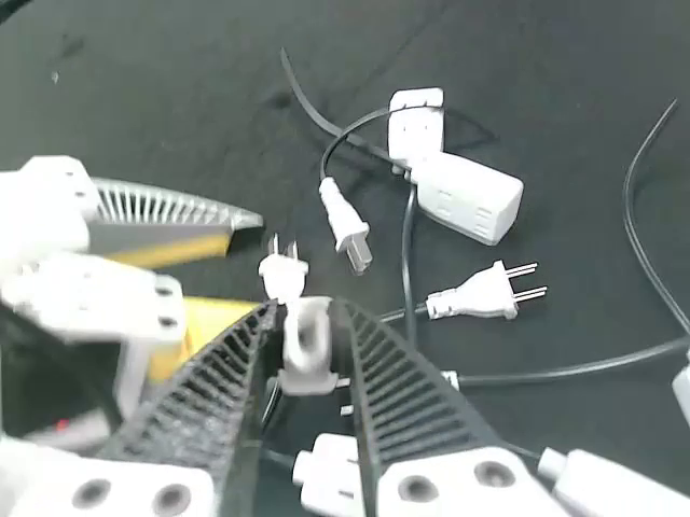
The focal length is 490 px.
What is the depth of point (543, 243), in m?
0.243
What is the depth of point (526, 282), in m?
0.234
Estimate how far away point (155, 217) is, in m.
0.166
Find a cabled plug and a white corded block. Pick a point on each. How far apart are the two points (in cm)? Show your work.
Cabled plug: pixel (284, 271), depth: about 24.7 cm
White corded block: pixel (472, 198), depth: about 23.7 cm
Gap in the image plane: about 9.9 cm
Depth gap = 24.7 - 23.7 = 1.0 cm
Total distance = sqrt(gap in the image plane^2 + depth gap^2) = sqrt(9.9^2 + 1.0^2) = 10.0 cm
